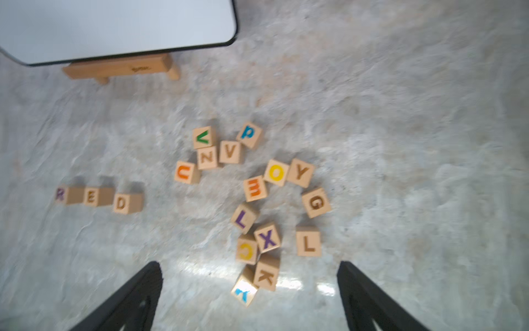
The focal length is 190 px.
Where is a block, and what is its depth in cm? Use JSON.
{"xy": [316, 203], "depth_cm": 24.5}
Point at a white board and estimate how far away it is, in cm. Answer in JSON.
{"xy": [50, 31], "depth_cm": 28.0}
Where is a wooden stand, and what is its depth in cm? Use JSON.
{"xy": [100, 69], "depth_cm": 30.5}
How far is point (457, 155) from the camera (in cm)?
24.1
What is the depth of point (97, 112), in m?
0.37
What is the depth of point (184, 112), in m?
0.33
